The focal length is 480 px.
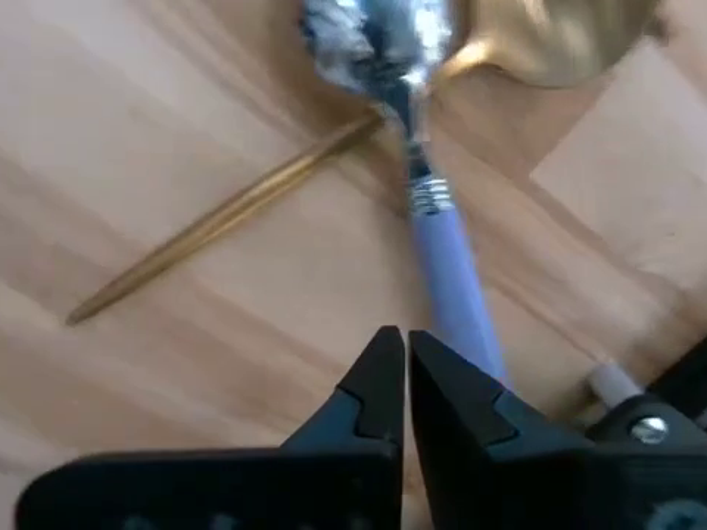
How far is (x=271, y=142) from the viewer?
12.6cm

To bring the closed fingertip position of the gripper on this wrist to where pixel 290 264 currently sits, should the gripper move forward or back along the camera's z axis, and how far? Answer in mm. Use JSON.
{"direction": "forward", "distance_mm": 31}

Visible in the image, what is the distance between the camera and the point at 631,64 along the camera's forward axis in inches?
4.75

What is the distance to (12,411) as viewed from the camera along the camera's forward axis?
6.19 inches

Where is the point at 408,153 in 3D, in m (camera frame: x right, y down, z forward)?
(0.014, -0.028, 0.122)

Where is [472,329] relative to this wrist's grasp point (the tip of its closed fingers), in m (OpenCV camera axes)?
(0.020, 0.000, 0.027)

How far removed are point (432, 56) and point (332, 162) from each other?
0.036 meters

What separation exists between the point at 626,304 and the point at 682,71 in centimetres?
6.9

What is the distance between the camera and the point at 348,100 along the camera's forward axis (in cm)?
12.3

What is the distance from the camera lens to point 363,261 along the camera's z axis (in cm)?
14.0

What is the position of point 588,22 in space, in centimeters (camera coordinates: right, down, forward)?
(5.6, -5.8, 11.1)

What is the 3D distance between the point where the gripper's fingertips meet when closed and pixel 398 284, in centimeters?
3.7

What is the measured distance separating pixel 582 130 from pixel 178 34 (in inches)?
4.18

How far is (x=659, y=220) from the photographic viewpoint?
0.451 feet

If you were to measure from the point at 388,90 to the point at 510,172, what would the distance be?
0.138ft

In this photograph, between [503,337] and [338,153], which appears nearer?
[338,153]

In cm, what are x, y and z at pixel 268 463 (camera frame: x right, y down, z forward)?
(-0.6, 1.4, 3.4)

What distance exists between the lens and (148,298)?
0.142 m

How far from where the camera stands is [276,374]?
0.507 feet

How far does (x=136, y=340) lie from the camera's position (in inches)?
5.83

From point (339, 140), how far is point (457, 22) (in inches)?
1.59

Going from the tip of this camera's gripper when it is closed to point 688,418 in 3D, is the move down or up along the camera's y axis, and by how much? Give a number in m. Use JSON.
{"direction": "down", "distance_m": 0.027}

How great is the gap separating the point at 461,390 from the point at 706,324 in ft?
0.416
